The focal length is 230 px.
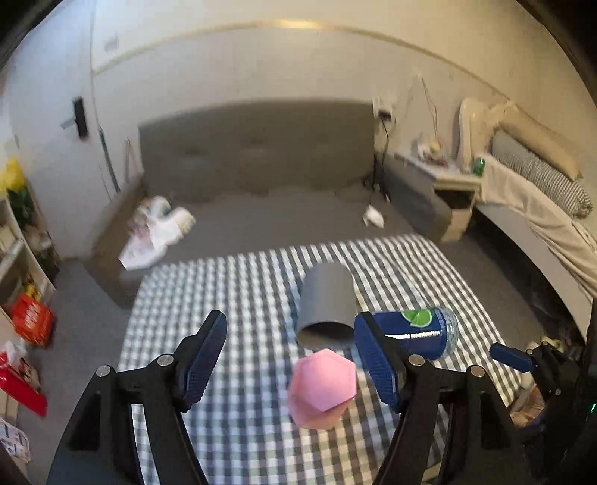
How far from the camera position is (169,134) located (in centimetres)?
85.5

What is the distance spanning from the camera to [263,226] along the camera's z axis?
0.859 metres

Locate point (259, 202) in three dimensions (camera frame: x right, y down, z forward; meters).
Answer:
(-0.135, -0.234, 1.001)

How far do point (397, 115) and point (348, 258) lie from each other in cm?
114.3

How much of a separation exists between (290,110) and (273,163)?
0.882ft

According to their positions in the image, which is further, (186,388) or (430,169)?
(430,169)

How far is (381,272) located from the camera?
1.209 feet

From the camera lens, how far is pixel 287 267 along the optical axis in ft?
1.262

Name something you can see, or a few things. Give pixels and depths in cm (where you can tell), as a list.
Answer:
- grey cup (327, 306): 24.2 cm
- lime label (422, 332): 21.1 cm
- pink hexagonal cup (323, 388): 14.9 cm
- bed (541, 194)

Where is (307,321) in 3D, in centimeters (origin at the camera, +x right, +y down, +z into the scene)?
(1.9, 7.1, 23.8)

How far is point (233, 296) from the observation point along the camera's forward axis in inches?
13.39

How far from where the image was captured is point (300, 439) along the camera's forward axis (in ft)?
0.604

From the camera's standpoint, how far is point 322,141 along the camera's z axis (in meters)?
0.982

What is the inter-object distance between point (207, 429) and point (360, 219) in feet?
2.764

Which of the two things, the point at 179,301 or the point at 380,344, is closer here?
the point at 380,344

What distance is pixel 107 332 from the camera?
81.4 cm

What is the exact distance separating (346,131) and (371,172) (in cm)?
25.4

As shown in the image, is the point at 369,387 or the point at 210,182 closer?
the point at 369,387
